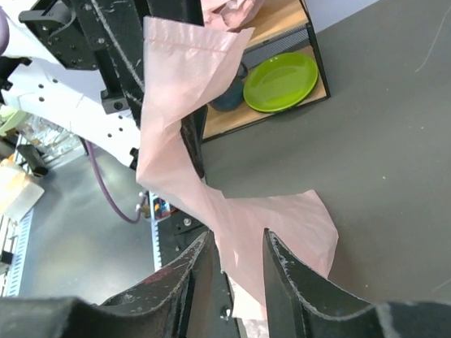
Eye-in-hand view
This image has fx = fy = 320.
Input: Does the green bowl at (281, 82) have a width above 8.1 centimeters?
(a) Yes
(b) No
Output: a
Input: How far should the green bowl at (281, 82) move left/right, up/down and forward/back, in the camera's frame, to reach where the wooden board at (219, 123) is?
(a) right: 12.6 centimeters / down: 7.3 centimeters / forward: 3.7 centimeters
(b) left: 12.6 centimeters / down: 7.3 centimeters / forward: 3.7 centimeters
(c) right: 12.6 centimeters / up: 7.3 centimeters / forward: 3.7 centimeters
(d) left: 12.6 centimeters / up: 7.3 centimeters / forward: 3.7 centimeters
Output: b
